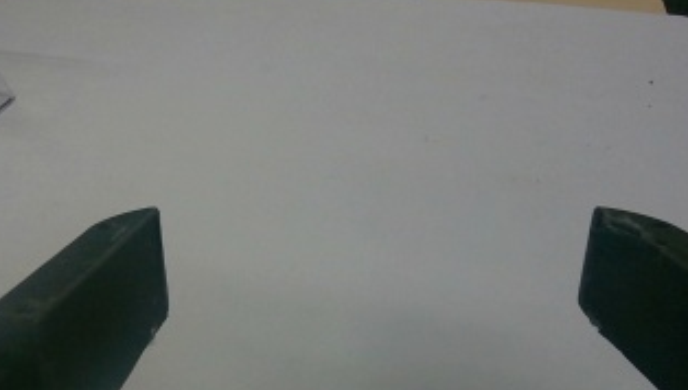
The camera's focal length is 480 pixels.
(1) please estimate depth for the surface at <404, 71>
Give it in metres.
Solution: approx. 0.313m
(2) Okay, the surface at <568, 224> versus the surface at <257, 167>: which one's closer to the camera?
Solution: the surface at <568, 224>
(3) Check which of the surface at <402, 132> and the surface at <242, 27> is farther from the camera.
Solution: the surface at <242, 27>
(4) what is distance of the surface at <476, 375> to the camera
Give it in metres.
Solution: approx. 0.181m
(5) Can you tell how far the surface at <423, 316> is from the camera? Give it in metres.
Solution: approx. 0.198m
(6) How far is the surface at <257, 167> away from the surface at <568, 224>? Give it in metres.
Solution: approx. 0.159m
